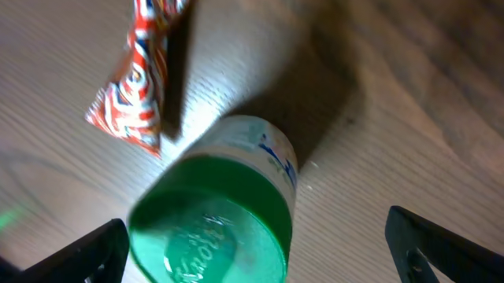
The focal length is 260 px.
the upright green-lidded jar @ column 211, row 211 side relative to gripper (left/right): Left
